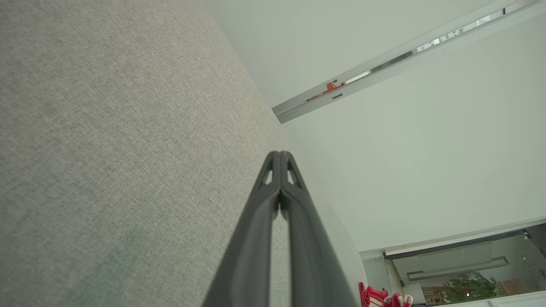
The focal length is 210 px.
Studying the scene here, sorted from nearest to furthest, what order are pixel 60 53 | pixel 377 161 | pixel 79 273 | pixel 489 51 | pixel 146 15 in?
pixel 79 273
pixel 60 53
pixel 146 15
pixel 489 51
pixel 377 161

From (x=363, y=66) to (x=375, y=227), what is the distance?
848mm

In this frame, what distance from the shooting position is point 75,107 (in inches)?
5.18

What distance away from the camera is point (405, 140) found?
2.553 ft

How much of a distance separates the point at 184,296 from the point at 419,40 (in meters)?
0.78

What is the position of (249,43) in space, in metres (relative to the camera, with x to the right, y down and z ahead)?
(-0.079, -0.331, 0.665)

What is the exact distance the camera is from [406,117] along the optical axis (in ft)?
2.39

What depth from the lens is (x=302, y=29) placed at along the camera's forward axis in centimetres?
62.0

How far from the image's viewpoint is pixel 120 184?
0.14 metres

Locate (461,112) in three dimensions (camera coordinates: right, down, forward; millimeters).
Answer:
(641, -114, 688)

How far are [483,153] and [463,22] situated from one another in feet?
1.65

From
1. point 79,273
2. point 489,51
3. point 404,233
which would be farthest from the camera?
point 404,233

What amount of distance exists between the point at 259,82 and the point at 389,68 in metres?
0.42

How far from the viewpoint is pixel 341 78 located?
685mm

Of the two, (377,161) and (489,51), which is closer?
(489,51)

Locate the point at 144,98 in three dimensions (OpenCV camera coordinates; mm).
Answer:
(-112, -42, 178)

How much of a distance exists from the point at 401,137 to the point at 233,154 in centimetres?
74.3

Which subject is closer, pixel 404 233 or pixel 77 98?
pixel 77 98

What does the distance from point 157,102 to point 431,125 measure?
2.836 feet

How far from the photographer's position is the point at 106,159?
138 mm

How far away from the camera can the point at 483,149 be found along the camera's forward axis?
29.46 inches

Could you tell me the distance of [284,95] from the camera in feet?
2.45
